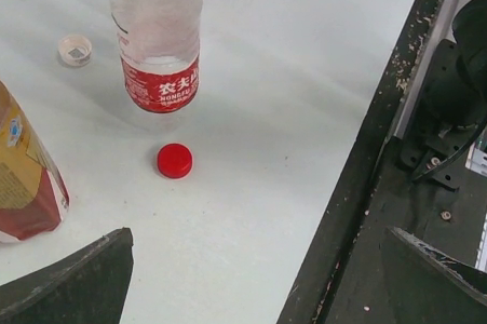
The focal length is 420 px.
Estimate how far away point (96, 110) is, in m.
0.400
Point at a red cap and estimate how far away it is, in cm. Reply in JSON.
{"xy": [175, 158], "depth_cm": 38.4}
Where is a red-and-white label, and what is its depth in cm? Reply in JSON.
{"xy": [158, 93], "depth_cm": 33.3}
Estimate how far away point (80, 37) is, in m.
0.418
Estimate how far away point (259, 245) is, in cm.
37.9
